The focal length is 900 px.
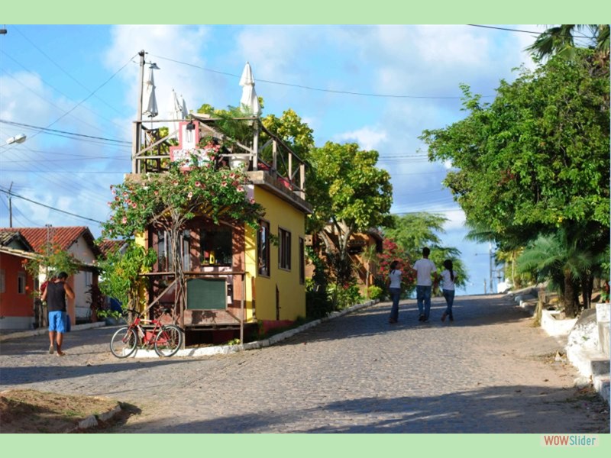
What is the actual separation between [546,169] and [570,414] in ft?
29.2

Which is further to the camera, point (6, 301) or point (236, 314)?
point (6, 301)

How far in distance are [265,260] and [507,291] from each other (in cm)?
2761

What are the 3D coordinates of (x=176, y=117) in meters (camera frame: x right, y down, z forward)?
(-3.27, -2.83, 22.91)

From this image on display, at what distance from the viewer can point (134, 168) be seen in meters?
20.0

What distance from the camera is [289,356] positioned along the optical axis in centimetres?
1705

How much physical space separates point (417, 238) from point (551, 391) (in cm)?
5817

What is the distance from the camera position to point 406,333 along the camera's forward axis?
2061 cm

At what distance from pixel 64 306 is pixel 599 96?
12.2 m

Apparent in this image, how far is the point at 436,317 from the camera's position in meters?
25.3

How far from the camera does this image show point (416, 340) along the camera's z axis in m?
19.0

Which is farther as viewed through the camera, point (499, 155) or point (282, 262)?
point (282, 262)

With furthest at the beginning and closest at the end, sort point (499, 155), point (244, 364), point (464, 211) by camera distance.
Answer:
1. point (464, 211)
2. point (499, 155)
3. point (244, 364)

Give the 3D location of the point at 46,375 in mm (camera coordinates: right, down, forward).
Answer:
(-4517, 2556, 15734)

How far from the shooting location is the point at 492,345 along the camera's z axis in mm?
17969

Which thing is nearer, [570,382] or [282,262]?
[570,382]

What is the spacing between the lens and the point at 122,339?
20641mm

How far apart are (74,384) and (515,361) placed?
7386mm

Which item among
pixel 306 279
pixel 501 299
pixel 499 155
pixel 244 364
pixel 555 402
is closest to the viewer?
pixel 555 402

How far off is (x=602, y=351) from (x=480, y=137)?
795cm

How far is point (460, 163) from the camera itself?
2109 cm

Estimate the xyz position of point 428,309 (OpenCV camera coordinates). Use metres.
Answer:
(3.19, 2.09, 23.41)

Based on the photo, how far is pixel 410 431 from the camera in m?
9.34
